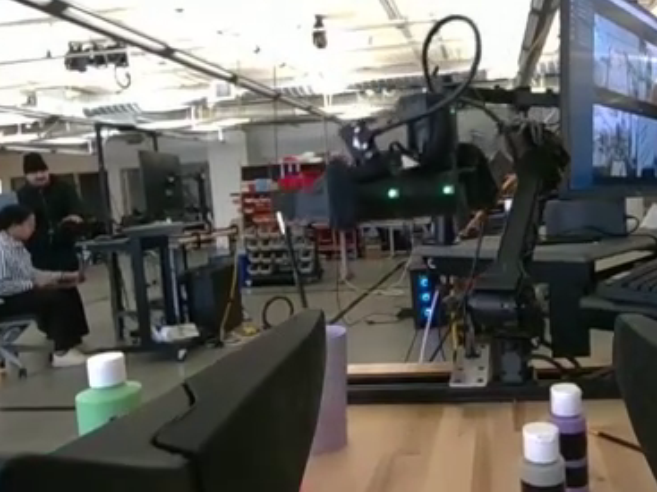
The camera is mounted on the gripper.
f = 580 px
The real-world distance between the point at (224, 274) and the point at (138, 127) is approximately 6 ft.
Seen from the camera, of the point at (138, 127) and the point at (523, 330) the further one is the point at (138, 127).
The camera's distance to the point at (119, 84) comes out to 16 ft.
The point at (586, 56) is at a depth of 3 ft.
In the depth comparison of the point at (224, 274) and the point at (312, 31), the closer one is the point at (224, 274).
